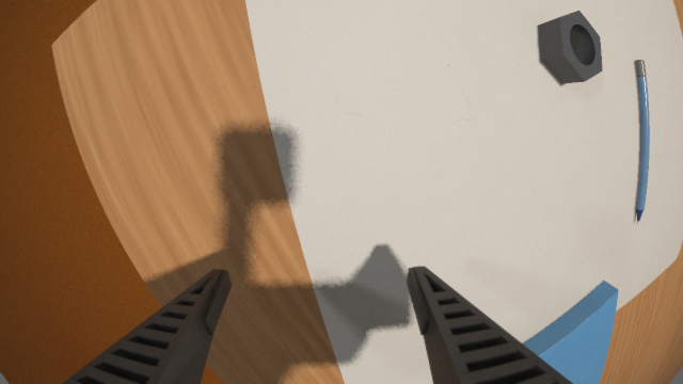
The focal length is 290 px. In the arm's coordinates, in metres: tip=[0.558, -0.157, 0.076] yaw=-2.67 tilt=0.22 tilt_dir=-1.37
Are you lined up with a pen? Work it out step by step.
Pen: at (642, 137)
Spot straight below the gripper: (317, 242)
Offset right in the image: about 0.258 m
Offset up in the image: about 0.061 m
Image right, in the arm's axes = (cos(yaw), sin(yaw)) = (cos(-2.67), sin(-2.67)) = (-0.891, -0.454)
Image up, in the arm's axes = (-sin(yaw), cos(yaw)) = (0.454, -0.891)
Move = offset right * image right + offset up * image up = 0.258 * (-0.891, -0.454) + 0.061 * (0.454, -0.891) = (-0.202, -0.171) m
New position = tip + move = (0.558, -0.157) + (-0.202, -0.171) = (0.356, -0.328) m
Length of the move = sqrt((-0.202)^2 + (-0.171)^2) = 0.265 m
Lined up (within 0.02 m)? 0.265 >= 0.02, so no
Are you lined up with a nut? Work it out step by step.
Nut: at (561, 51)
Spot straight below the gripper: (317, 242)
Offset right in the image: about 0.131 m
Offset up in the image: about 0.101 m
Image right, in the arm's axes = (cos(yaw), sin(yaw)) = (cos(-2.67), sin(-2.67)) = (-0.891, -0.454)
Image up, in the arm's axes = (-sin(yaw), cos(yaw)) = (0.454, -0.891)
Move = offset right * image right + offset up * image up = 0.131 * (-0.891, -0.454) + 0.101 * (0.454, -0.891) = (-0.071, -0.149) m
New position = tip + move = (0.558, -0.157) + (-0.071, -0.149) = (0.487, -0.306) m
Length of the move = sqrt((-0.071)^2 + (-0.149)^2) = 0.165 m
Lined up (within 0.02 m)? 0.165 >= 0.02, so no
